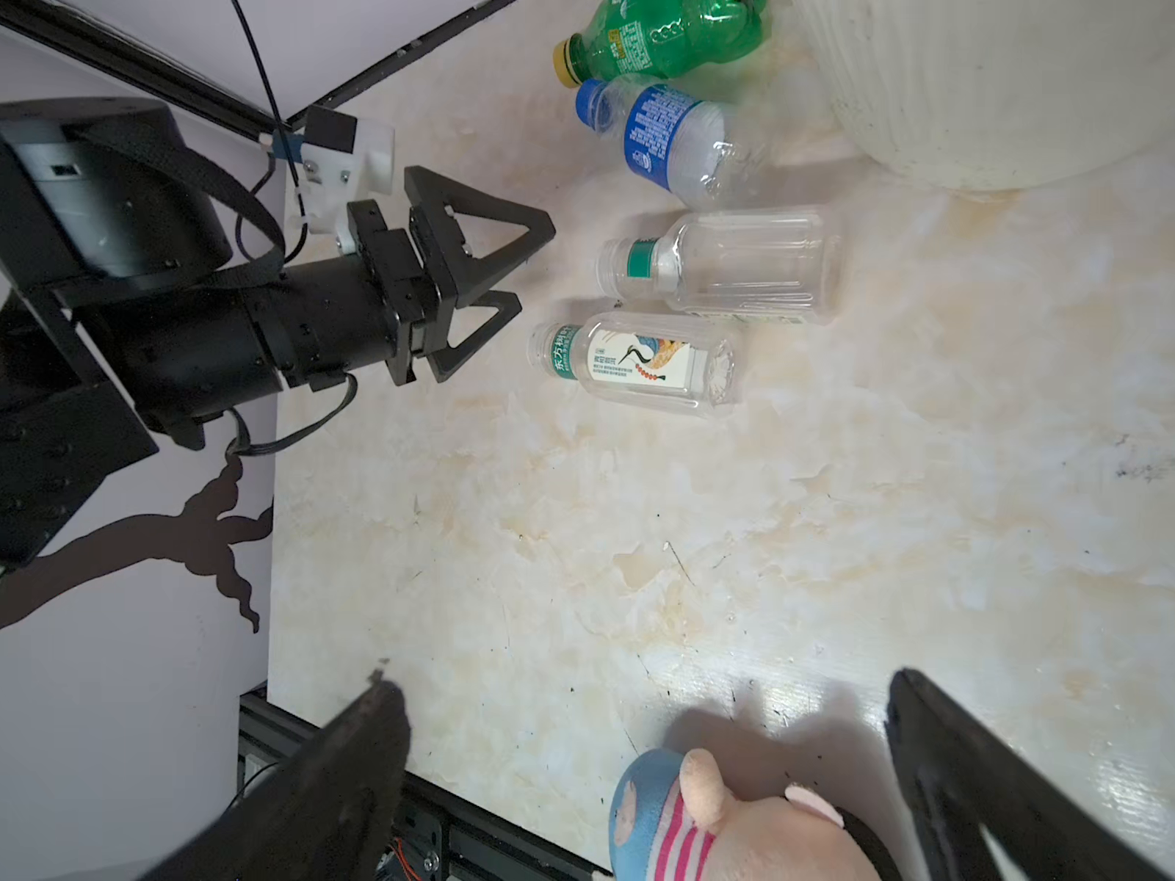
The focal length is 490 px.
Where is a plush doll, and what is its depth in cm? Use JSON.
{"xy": [688, 833], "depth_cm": 28.4}
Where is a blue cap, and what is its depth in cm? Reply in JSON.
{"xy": [595, 114], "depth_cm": 36.4}
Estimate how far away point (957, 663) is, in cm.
27.5
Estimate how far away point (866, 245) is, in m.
0.309
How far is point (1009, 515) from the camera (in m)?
0.267
